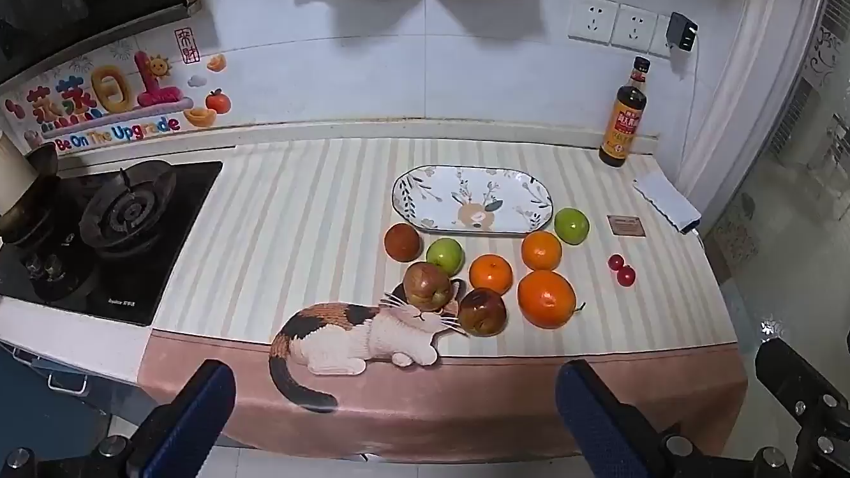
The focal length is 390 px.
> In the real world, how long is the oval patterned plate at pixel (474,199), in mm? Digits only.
278
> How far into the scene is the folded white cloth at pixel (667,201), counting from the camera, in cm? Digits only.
63
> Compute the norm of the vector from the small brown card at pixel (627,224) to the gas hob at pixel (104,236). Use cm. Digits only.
100
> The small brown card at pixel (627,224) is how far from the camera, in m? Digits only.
0.62
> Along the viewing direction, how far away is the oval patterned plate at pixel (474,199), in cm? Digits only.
66
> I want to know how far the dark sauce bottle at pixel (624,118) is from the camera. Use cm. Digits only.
62
